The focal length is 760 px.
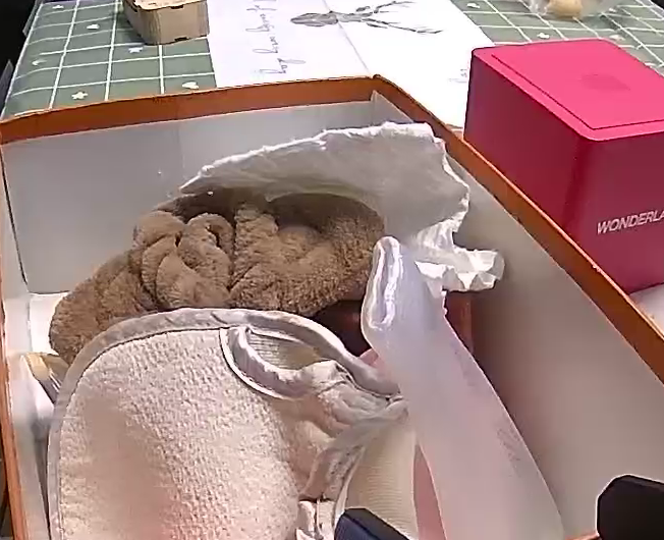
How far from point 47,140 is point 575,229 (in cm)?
28.6

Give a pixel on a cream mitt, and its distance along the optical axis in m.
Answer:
(179,448), 0.235 m

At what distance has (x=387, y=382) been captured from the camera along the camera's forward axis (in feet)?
0.770

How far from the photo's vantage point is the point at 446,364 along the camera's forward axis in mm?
261

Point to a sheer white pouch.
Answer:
(454, 408)

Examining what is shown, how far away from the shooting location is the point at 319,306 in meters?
0.297

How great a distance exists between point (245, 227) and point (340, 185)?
44 mm

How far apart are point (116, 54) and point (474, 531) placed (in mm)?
623

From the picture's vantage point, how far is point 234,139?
1.343 feet

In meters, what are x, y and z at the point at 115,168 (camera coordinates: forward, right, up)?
(0.393, -0.114, 0.056)

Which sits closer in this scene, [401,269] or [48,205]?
[401,269]

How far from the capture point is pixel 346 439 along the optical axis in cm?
22.4

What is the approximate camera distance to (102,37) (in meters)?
0.764

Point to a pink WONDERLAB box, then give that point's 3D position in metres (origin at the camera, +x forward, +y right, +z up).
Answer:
(597, 153), at (0.375, 0.139, 0.061)

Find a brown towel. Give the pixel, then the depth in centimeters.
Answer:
(210,265), 30.0 centimeters

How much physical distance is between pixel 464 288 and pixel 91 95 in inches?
18.09

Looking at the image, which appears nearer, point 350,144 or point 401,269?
point 401,269

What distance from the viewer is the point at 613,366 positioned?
0.867 feet

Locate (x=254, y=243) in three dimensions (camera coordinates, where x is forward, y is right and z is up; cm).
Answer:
(30.5, -3.1, 1.1)

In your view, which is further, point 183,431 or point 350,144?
point 350,144

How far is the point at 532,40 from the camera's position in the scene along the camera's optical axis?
794mm
